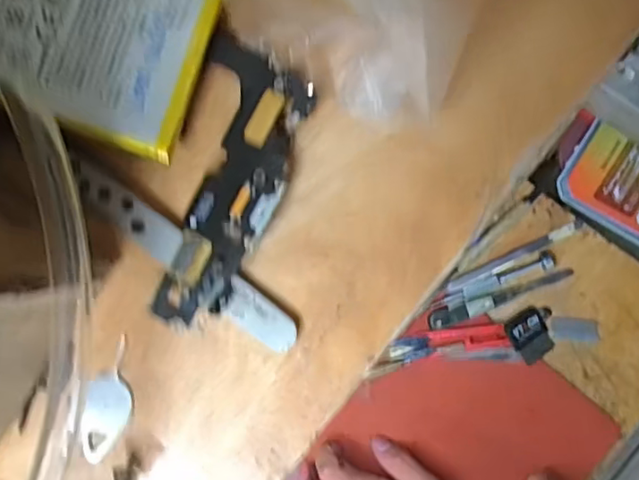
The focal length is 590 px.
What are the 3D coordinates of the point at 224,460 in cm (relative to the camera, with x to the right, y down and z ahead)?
(-2.4, 5.6, 15.0)

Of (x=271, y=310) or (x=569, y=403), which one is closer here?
(x=271, y=310)

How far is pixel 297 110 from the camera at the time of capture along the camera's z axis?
147mm

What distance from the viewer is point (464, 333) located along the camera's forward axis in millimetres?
515

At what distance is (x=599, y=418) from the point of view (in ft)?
1.672

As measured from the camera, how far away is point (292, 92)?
0.482 feet

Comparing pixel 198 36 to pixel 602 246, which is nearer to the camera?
pixel 198 36

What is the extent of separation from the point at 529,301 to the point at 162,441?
1.414ft

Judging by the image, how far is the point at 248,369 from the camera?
0.150 meters

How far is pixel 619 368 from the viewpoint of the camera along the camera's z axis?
1.681ft

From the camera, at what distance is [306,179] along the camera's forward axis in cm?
15.1

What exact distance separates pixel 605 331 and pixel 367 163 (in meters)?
0.445

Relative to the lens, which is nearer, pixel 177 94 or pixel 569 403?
pixel 177 94

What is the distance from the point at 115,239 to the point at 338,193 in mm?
59

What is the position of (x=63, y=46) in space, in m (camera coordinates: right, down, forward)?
(-0.061, -0.046, 0.141)

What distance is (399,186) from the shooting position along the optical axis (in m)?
0.149

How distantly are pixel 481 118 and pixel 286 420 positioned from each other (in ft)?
0.294

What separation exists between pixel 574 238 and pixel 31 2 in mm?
478

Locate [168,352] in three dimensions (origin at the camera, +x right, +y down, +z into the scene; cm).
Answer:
(-3.9, 2.9, 15.4)

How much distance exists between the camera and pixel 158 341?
0.505ft

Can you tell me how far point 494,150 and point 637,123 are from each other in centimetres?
21.1
